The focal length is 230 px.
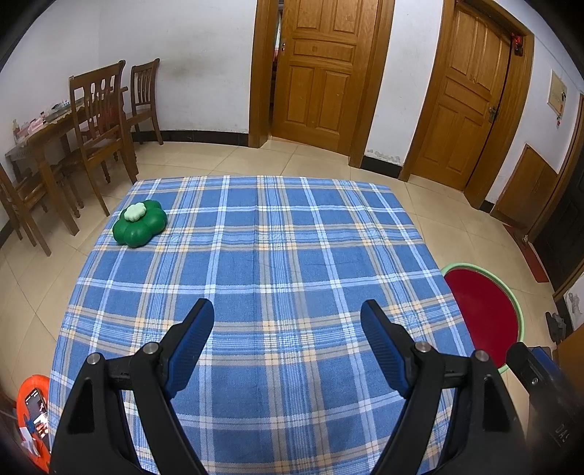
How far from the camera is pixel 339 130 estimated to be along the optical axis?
177.8 cm

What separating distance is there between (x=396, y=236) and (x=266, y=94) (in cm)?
183.7

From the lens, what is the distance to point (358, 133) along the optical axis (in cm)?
156.1

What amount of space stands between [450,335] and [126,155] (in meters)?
1.791

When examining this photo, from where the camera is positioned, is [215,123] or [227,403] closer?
[227,403]

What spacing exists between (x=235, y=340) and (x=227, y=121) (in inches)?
76.80

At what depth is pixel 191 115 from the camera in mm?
1696

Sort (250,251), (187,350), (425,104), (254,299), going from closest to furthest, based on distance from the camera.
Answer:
1. (187,350)
2. (254,299)
3. (250,251)
4. (425,104)

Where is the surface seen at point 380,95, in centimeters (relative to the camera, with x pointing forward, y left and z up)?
(128.9, -67.0, 106.8)

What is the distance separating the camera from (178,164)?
62.05 inches

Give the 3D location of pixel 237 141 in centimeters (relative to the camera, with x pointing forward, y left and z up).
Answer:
(183.7, 46.2, 89.6)

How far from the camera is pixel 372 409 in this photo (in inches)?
6.49

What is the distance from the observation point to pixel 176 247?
0.290m

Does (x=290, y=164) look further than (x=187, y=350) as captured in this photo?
Yes

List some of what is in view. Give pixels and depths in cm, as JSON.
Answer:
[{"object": "blue plaid tablecloth", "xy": [277, 263], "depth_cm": 28.8}]

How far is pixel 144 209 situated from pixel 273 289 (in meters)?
0.229

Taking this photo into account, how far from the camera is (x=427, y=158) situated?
1.711 metres

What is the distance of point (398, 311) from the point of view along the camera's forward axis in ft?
0.811
